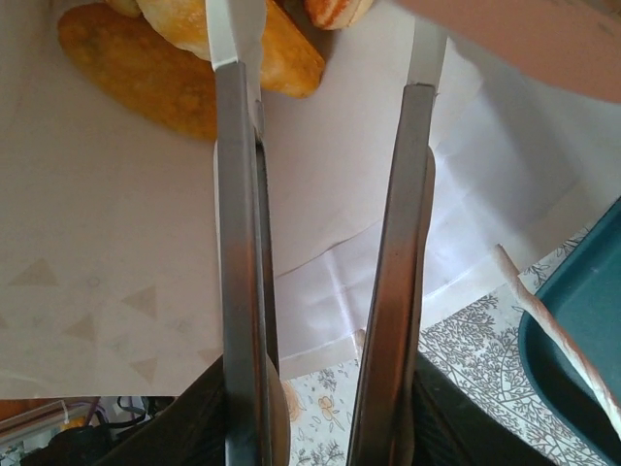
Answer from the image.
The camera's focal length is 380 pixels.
Give the straight-line distance between the teal tray located at (580, 293) and the tool tip. Roughly is fine. 0.11 m
